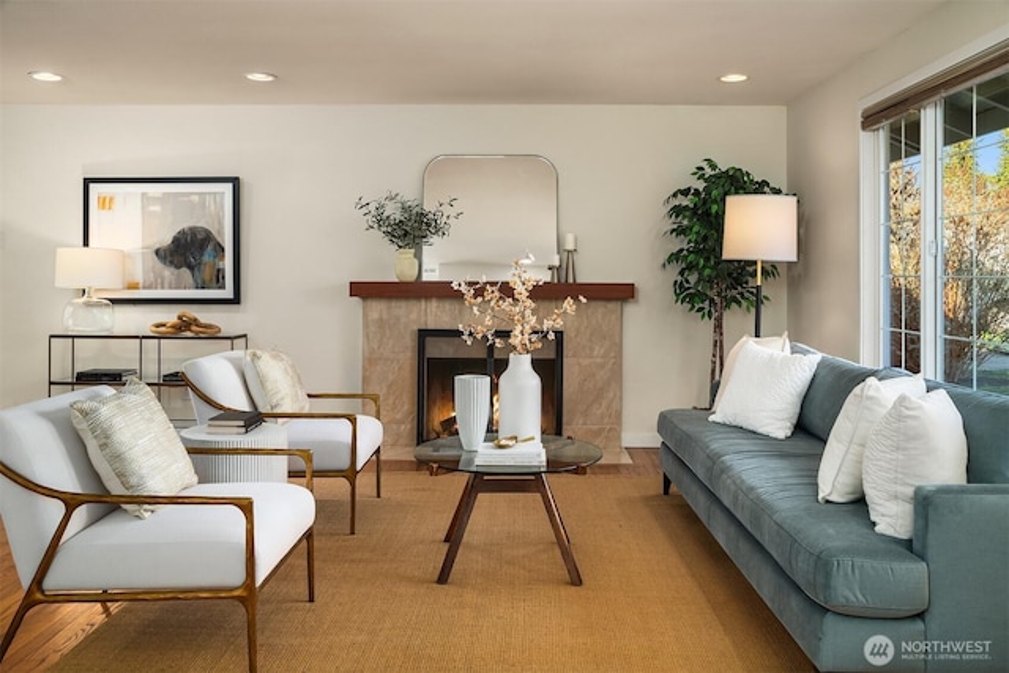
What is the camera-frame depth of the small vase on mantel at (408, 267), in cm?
648.8
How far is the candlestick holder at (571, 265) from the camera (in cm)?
663.7
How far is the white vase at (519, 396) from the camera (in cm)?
409.4
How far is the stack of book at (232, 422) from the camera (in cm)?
377.0
